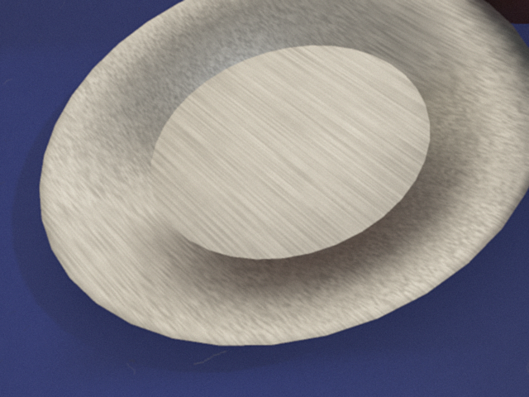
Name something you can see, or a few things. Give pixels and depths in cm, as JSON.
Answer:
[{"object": "plate", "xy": [288, 163], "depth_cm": 38.7}]

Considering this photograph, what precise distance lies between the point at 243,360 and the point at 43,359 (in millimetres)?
84

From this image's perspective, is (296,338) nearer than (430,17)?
Yes

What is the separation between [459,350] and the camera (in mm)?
316

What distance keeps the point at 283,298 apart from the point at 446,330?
6.1cm

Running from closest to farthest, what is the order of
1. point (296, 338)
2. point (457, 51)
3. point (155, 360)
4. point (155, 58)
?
point (296, 338) < point (155, 360) < point (457, 51) < point (155, 58)

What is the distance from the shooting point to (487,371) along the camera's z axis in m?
0.308

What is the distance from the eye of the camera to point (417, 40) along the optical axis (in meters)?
0.409

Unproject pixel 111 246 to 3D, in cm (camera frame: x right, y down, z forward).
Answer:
(-6.4, 2.0, 36.9)

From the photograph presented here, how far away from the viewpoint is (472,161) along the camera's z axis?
13.93 inches

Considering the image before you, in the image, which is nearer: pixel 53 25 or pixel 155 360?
pixel 155 360

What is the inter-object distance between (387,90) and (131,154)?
0.397ft

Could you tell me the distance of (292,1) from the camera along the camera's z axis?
44.5cm

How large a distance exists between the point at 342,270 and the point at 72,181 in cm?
13.5

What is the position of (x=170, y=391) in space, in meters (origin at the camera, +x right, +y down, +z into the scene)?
(-0.035, 0.073, 0.333)

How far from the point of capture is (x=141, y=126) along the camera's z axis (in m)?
0.420

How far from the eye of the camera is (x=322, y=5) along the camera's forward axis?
0.439 meters

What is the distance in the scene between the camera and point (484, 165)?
0.349 metres
